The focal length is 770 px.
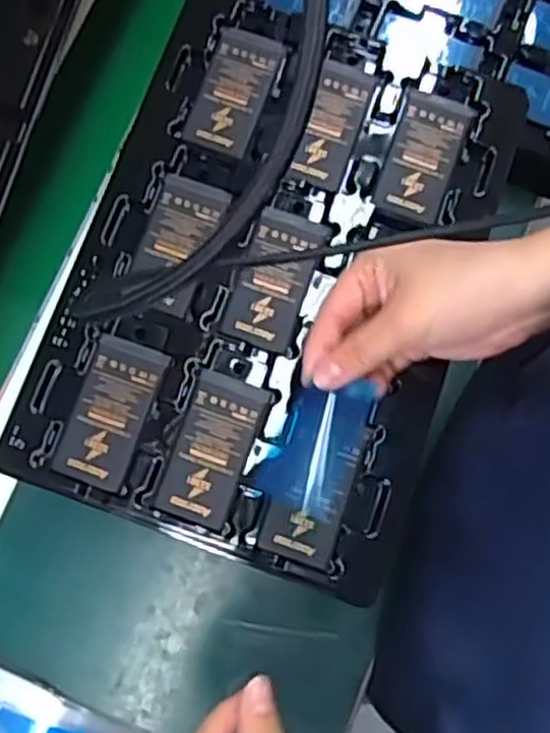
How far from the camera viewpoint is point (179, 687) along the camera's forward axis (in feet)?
1.802

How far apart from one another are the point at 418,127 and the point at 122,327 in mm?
218

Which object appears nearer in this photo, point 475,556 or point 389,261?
point 475,556

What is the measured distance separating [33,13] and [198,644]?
419 millimetres

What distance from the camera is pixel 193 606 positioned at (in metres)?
0.562

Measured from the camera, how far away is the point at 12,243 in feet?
2.037

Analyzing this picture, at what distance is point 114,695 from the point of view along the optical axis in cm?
54.1

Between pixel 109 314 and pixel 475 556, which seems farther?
pixel 109 314

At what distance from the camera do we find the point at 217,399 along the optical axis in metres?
0.440

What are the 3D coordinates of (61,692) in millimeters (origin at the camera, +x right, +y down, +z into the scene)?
(-150, 228, 533)

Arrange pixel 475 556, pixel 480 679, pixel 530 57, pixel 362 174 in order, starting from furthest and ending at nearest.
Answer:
pixel 530 57, pixel 362 174, pixel 475 556, pixel 480 679

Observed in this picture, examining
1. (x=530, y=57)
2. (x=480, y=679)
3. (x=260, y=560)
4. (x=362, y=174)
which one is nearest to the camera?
(x=480, y=679)

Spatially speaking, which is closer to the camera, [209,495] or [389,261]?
[389,261]

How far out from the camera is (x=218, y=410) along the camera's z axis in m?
0.439

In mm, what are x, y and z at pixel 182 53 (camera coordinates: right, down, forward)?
(-58, -194, 476)

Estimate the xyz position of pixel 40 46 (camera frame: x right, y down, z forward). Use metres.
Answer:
(-0.123, -0.166, 0.395)

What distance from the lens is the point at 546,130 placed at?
0.610 metres

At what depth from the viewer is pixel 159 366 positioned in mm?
442

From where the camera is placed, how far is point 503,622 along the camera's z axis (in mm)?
273

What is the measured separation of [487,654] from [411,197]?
28.4cm

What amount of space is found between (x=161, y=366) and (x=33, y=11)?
20.0 cm

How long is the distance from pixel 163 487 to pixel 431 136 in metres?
0.266

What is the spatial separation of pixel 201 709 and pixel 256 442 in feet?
0.754
